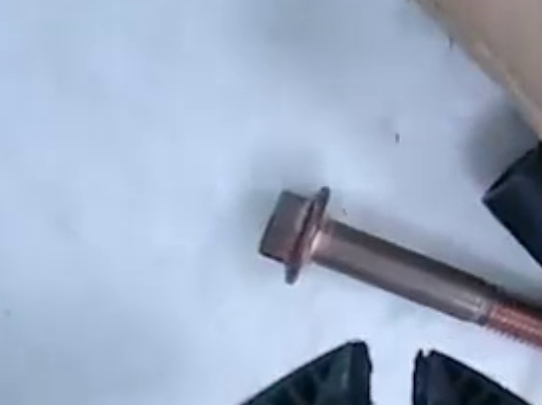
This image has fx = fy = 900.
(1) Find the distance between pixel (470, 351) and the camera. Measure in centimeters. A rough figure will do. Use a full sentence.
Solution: Pixel (470, 351) has a depth from the camera of 20 cm.
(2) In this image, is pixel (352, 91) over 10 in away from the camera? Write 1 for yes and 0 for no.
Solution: 0
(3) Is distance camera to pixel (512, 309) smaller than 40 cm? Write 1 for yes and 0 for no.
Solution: 1
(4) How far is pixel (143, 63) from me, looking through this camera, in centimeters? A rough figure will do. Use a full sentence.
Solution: Pixel (143, 63) appears at a camera distance of 20 cm.
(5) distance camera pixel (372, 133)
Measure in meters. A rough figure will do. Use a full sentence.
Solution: In this image, the depth of pixel (372, 133) is roughly 0.20 m.
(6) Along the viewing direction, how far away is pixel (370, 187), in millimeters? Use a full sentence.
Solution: Looking through the camera, pixel (370, 187) is about 197 mm away.
